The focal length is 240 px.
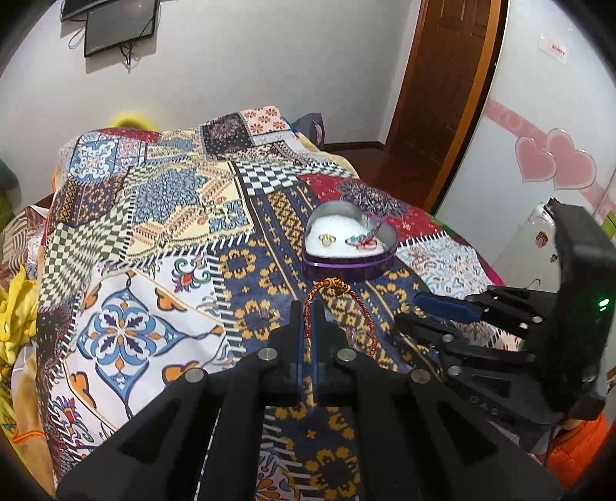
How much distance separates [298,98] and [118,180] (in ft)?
4.50

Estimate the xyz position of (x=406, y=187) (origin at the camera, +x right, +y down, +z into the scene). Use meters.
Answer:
(0.748, -0.469, 1.674)

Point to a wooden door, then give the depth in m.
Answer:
(443, 96), 1.307 m

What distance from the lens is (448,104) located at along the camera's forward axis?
4.263 ft

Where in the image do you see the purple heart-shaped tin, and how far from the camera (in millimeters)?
(349, 265), 213 millimeters

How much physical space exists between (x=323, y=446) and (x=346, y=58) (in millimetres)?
1894

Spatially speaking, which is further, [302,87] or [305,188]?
[302,87]

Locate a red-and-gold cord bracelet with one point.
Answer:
(339, 287)

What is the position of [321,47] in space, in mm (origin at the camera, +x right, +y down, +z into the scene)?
(81, -1313, 1134)

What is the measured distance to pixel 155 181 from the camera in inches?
12.33

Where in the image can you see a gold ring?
[327, 239]

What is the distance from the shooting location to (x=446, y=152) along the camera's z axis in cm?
149.4

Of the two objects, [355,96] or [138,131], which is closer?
[138,131]

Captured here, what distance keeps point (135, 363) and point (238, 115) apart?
0.76 metres

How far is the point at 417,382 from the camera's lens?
60 millimetres

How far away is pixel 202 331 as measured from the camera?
7.17 inches

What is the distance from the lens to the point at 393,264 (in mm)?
245

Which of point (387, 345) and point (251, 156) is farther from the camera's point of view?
point (251, 156)

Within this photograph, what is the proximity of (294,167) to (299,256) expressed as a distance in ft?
0.80

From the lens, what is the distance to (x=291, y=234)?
0.28 metres

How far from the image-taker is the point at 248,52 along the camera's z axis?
969 millimetres
